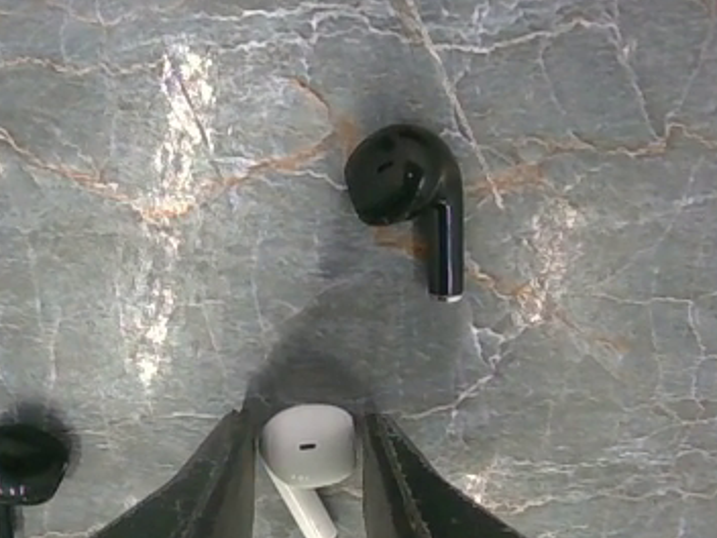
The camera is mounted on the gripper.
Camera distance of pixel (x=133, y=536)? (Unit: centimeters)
8.7 centimeters
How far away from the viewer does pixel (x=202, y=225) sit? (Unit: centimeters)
14.2 centimeters
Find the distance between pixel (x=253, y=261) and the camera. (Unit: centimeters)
14.3 centimeters
